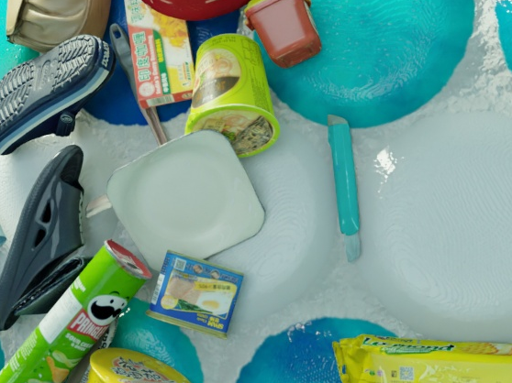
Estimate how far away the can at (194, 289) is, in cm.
101.8
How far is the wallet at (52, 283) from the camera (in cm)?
107.6
